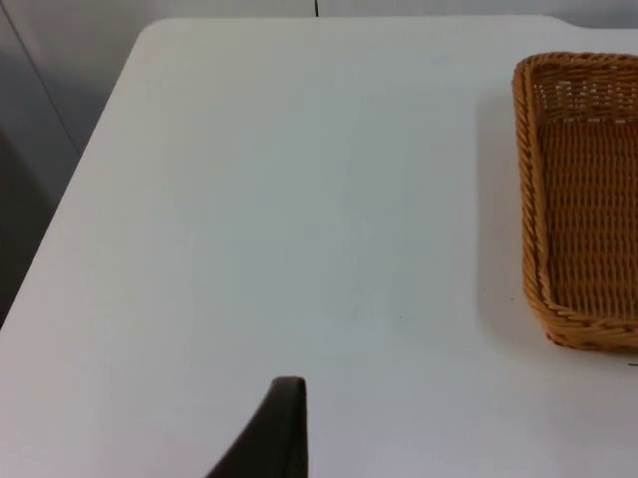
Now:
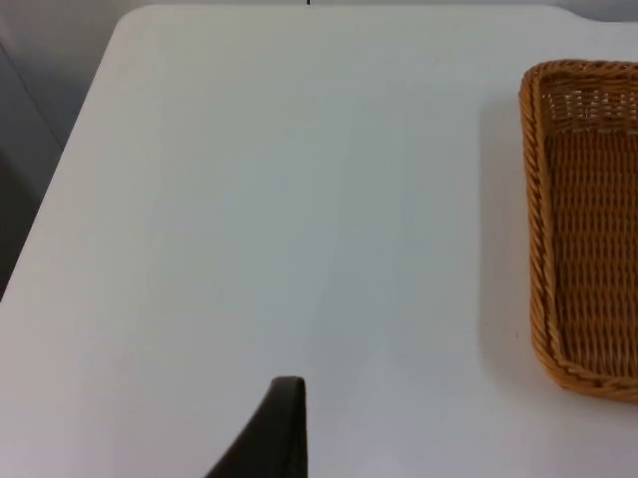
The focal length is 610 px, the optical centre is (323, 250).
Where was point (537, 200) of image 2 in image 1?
[529, 171]
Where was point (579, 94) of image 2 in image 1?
[569, 84]
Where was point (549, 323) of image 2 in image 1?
[540, 273]
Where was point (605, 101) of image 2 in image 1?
[593, 91]
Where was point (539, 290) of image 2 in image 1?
[531, 246]
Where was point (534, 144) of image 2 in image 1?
[526, 124]
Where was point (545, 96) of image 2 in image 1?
[537, 86]
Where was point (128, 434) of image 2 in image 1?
[145, 385]
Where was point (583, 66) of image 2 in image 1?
[571, 58]
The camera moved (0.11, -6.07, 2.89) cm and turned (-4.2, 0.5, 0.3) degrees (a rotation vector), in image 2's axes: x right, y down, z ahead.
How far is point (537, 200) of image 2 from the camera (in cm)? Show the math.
Match in image 1: (529, 171)
Lens distortion: small
With the camera's turn undone = (529, 171) rotated by (4.2, -0.5, -0.3) degrees = (525, 124)
Disparity in y = 124 − 200 = -76 px
Pixels from centre = 124 − 250 = -126 px
Depth = (focal length × move down − pixels from centre × move ahead) ÷ disparity = (610 × (-6.07) − (-126) × 2.89) ÷ (-76) = (-3702.7 − (-364.14)) ÷ (-76) = -3338.56 ÷ (-76) = 43.9 cm
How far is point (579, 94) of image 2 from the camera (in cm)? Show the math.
Match in image 1: (569, 84)
Lens distortion: small
With the camera's turn undone = (569, 84) rotated by (4.2, -0.5, -0.3) degrees = (567, 34)
Disparity in y = 34 − 94 = -60 px
Pixels from centre = 34 − 250 = -216 px
Depth = (focal length × move down − pixels from centre × move ahead) ÷ disparity = (610 × (-6.07) − (-216) × 2.89) ÷ (-60) = (-3702.7 − (-624.24)) ÷ (-60) = -3078.46 ÷ (-60) = 51.3 cm
